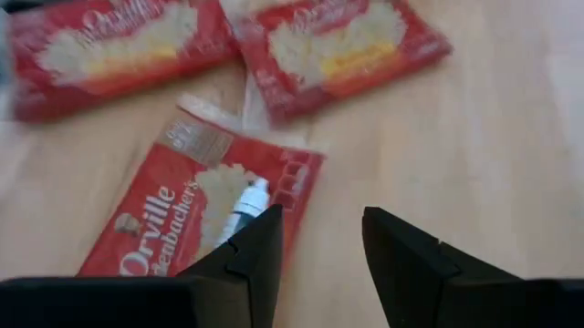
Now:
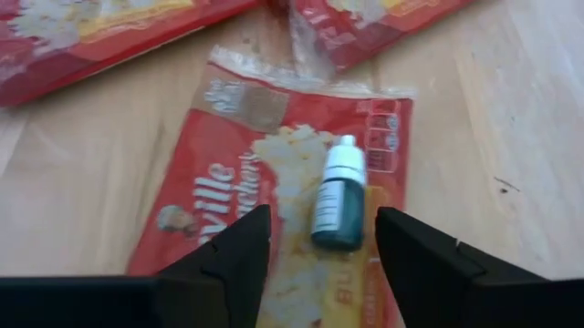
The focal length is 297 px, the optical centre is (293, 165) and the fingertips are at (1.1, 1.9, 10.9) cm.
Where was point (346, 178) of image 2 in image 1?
[246, 213]
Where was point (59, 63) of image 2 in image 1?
[68, 93]
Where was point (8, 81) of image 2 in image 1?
[30, 102]
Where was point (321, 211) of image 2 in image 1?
[223, 234]
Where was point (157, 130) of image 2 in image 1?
[131, 153]
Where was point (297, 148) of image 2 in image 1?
[228, 182]
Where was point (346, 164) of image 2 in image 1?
[250, 203]
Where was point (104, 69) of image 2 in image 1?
[101, 101]
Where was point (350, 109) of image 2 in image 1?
[276, 156]
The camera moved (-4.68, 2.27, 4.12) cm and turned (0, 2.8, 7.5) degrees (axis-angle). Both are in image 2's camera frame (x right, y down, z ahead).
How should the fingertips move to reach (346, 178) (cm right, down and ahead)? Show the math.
Match in image 1: (246, 213)
Lens distortion: small
Corrected for the turn = (246, 213) rotated by (0, -2.8, -7.5) degrees = (238, 220)
Disparity in x = 238 - 346 = -108 px
Pixels from centre = 238 - 293 = -55 px
Depth = (focal length * move right - pixels from centre * move ahead) / disparity = (297 * (-4.68) - (-55) * 4.12) / (-108) = (-1389.96 - (-226.6)) / (-108) = -1163.36 / (-108) = 10.8 cm
Right of the camera = (x - centre x) * depth / focal length = (346 - 293) * 10.8 / 297 = 1.9 cm
Down from the camera = (y - centre y) * depth / focal length = (178 - 165) * 10.8 / 297 = 0.5 cm
From the fingertips = (right, down, depth) - fingertips = (1.9, 0.5, 10.8) - (1.1, 1.9, 10.9) = (0.8, -1.4, -0.1) cm
Between the fingers? maybe
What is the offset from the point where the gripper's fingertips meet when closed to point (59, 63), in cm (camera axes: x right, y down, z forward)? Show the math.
Match in image 1: (68, 93)
Lens distortion: small
Corrected for the turn = (68, 93) rotated by (0, -2.8, -7.5) degrees = (36, 122)
Disparity in y = 122 - 63 = 59 px
Pixels from centre = 122 - 165 = -43 px
Depth = (focal length * move down - pixels from centre * move ahead) / disparity = (297 * 2.27 - (-43) * 4.12) / 59 = (674.19 - (-177.16)) / 59 = 851.35 / 59 = 14.4 cm
Right of the camera ~ -11.5 cm
Down from the camera ~ -5.1 cm
From the fingertips = (right, down, depth) - fingertips = (-11.5, -5.1, 14.4) - (1.1, 1.9, 10.9) = (-12.6, -7.0, 3.5) cm
Between the fingers? no
